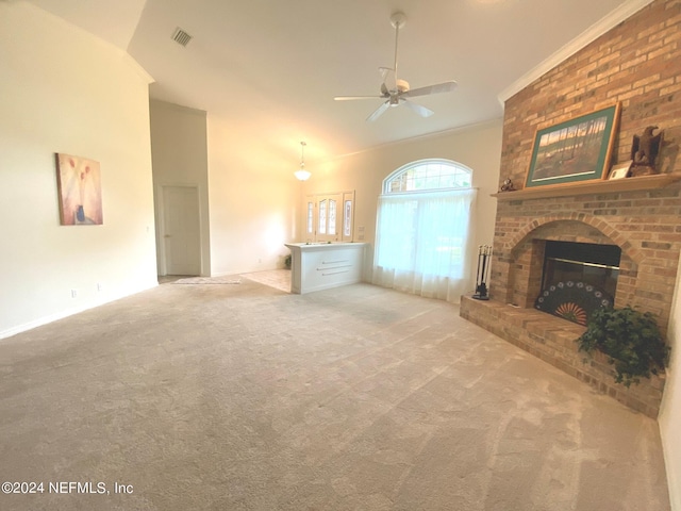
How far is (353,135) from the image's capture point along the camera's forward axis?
5.63 metres

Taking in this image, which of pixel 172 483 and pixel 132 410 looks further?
pixel 132 410

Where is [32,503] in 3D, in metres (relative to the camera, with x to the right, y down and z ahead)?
(-1.44, 1.16, 1.29)

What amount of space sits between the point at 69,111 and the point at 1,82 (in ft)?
2.39

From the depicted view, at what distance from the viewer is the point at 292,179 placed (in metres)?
7.81

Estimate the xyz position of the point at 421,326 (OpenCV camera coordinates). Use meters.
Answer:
(1.08, 0.94, 3.68)

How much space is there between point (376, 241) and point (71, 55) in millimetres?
5419

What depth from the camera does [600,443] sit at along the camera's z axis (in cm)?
174

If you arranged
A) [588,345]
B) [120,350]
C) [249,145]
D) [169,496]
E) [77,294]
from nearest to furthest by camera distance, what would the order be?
[169,496]
[588,345]
[120,350]
[77,294]
[249,145]

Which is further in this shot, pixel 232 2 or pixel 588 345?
pixel 232 2

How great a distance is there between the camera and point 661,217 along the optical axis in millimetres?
2182

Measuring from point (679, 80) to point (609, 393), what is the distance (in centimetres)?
248

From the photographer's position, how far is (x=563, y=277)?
3299 mm

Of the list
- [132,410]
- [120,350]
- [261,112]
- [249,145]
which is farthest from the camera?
[249,145]

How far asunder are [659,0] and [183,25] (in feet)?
16.0

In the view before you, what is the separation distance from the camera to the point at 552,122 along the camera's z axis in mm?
3078

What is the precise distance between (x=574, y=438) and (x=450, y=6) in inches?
144

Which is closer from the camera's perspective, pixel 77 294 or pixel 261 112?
pixel 77 294

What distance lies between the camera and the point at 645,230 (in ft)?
7.47

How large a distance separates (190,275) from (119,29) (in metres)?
4.52

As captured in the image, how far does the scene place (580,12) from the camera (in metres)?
2.47

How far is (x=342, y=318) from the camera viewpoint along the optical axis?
3889 millimetres

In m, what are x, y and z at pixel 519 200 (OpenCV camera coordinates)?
(2.24, -0.68, 3.45)
